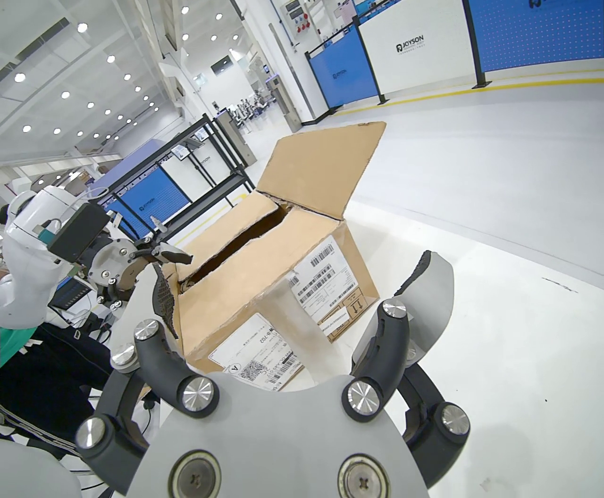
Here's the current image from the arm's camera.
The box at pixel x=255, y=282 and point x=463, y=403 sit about 0.247 meters from each other.
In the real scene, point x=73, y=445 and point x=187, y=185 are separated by 3.343 meters, point to point.
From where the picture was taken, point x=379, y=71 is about 3.072 meters away.
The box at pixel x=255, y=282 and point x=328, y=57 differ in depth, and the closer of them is the box at pixel x=255, y=282.
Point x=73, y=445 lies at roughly 0.718 meters from the camera.
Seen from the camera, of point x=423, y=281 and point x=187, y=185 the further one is point x=187, y=185.
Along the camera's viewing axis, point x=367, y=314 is 0.337 meters out.
